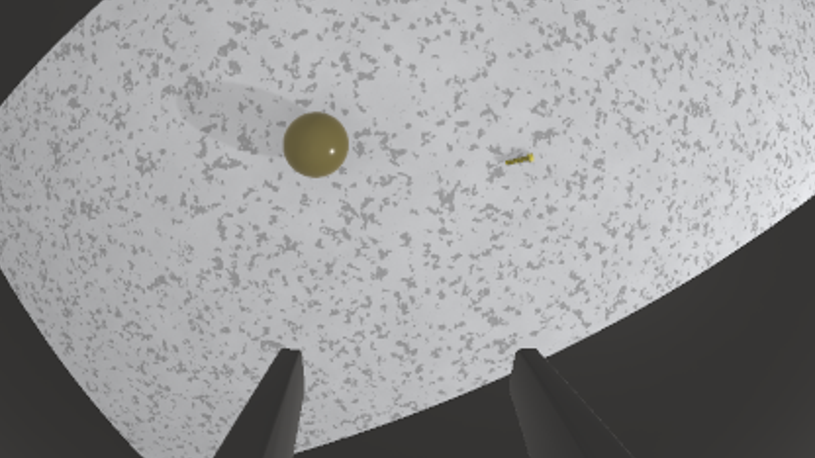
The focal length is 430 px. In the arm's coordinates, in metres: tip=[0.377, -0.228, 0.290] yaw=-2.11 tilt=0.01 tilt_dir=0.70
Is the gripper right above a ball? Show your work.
Ball: at (316, 143)
Where the gripper would land: (389, 166)
Error right in the picture ≈ -0.069 m
Error up in the picture ≈ 0.032 m
Picture right, in the arm's axes = (cos(yaw), sin(yaw)) = (cos(-2.11), sin(-2.11)) = (-0.513, -0.858)
Picture up, in the arm's axes = (-sin(yaw), cos(yaw)) = (0.858, -0.513)
Move = error right · picture right + error up · picture up = -0.069 · (-0.513, -0.858) + 0.032 · (0.858, -0.513) = (0.063, 0.043) m
New position = tip + move = (0.377, -0.228) + (0.063, 0.043) = (0.440, -0.185) m
Distance to move = √(0.063² + 0.043²) = 0.076 m
Lined up (within 0.02 m)? 0.076 ≥ 0.02, so no
